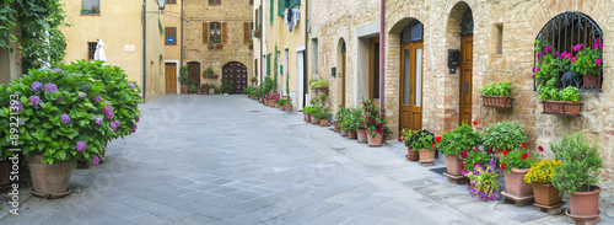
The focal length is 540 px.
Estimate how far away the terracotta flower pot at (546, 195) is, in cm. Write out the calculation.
Endpoints: (533, 195), (562, 195)
Real span ~ 25.0 cm
Span in the image = 562 - 533 = 29 px
Depth = focal length * real span / span in the image = 540 * 25.0 / 29 = 465.5 cm
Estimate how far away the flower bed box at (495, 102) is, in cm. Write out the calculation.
Endpoints: (482, 101), (512, 102)
Real span ~ 34.0 cm
Span in the image = sqrt((512 - 482)**2 + (102 - 101)**2) = 30 px
Depth = focal length * real span / span in the image = 540 * 34.0 / 30 = 612.0 cm
